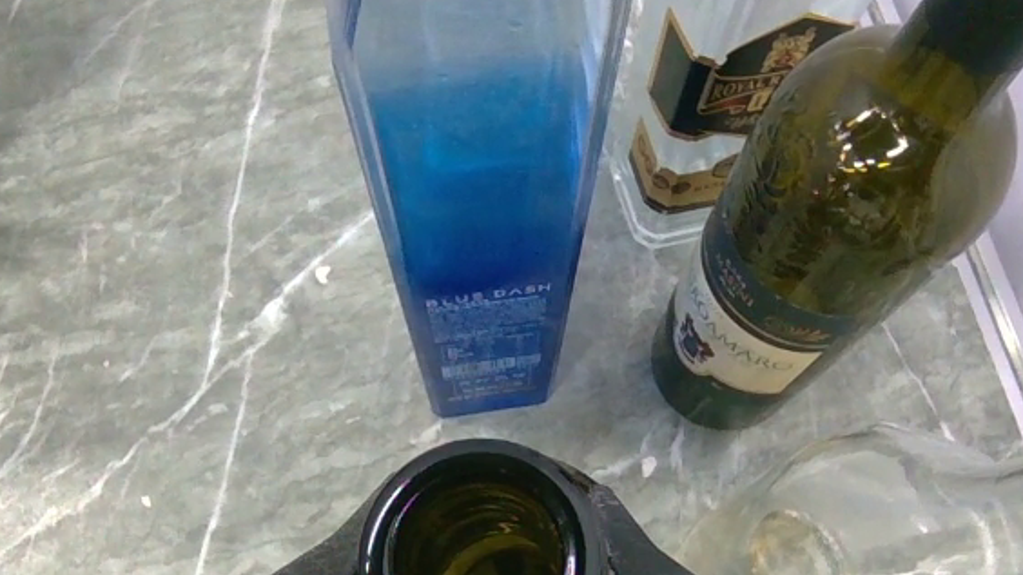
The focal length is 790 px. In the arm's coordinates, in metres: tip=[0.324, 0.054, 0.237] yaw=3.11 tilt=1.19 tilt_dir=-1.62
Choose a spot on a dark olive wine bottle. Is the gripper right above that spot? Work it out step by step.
Dark olive wine bottle: pixel (867, 182)
Spot straight below the gripper: (507, 503)
Error right in the picture ≈ 0.096 m
Error up in the picture ≈ 0.095 m
Picture right, in the arm's axes = (cos(yaw), sin(yaw)) = (cos(3.11), sin(3.11)) = (-1.000, 0.032)
Picture up, in the arm's axes = (-sin(yaw), cos(yaw)) = (-0.032, -1.000)
Move = error right × picture right + error up × picture up = 0.096 × (-1.000, 0.032) + 0.095 × (-0.032, -1.000) = (-0.099, -0.092) m
New position = tip + move = (0.324, 0.054) + (-0.099, -0.092) = (0.225, -0.038) m
Distance to move = √((-0.099)² + (-0.092)²) = 0.135 m
Lined up (within 0.02 m)? 0.135 ≥ 0.02, so no
